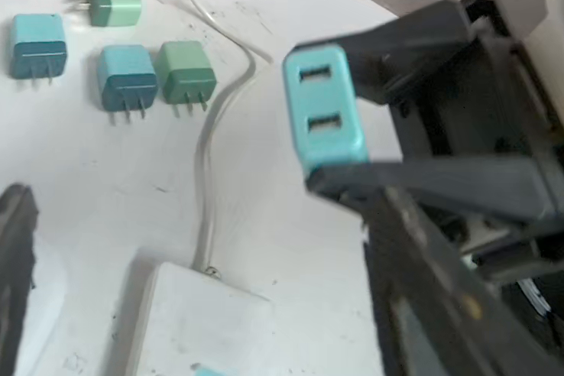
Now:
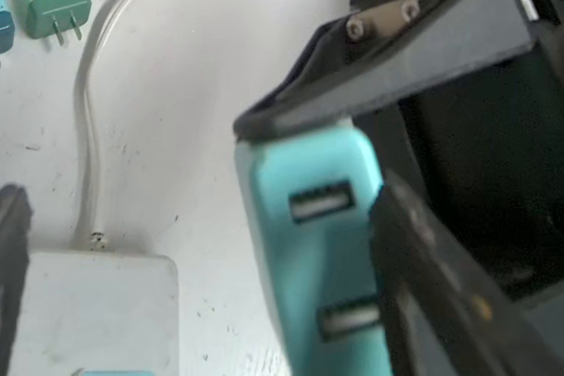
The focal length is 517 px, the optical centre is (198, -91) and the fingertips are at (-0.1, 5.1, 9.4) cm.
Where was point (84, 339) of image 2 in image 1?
[202, 342]
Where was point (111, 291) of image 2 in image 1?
[224, 312]
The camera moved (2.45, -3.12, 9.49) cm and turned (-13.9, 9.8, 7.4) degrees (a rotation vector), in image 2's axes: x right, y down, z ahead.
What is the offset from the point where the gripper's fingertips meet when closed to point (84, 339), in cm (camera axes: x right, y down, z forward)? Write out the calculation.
In image 1: (202, 342)
Lens distortion: small
Corrected for the turn = (202, 342) rotated by (13.9, -9.8, -7.4) degrees = (159, 165)
Shift in y = 165 - 339 = -174 px
Pixels from centre = 165 - (-91) = 256 px
Depth = (focal length * move down - pixels from centre * move ahead) / shift = (517 * (-3.12) - 256 * 9.49) / (-174) = (-1613.04 - 2429.44) / (-174) = -4042.48 / (-174) = 23.2 cm
Right of the camera ~ -5.1 cm
Down from the camera ~ 18.1 cm
Offset = (right, down, depth) - fingertips = (-5.1, 18.1, 23.2) - (-0.1, 5.1, 9.4) = (-5.0, 13.0, 13.8) cm
Would closing now pinch that exact spot? no
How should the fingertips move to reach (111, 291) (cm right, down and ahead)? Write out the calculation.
In image 1: (224, 312)
Lens distortion: small
Corrected for the turn = (224, 312) rotated by (13.9, -9.8, -7.4) degrees = (175, 139)
Shift in y = 139 - 291 = -152 px
Pixels from centre = 139 - (-91) = 230 px
Depth = (focal length * move down - pixels from centre * move ahead) / shift = (517 * (-3.12) - 230 * 9.49) / (-152) = (-1613.04 - 2182.7) / (-152) = -3795.74 / (-152) = 25.0 cm
Right of the camera ~ -4.2 cm
Down from the camera ~ 17.3 cm
Offset = (right, down, depth) - fingertips = (-4.2, 17.3, 25.0) - (-0.1, 5.1, 9.4) = (-4.1, 12.2, 15.6) cm
Would closing now pinch that exact spot? no
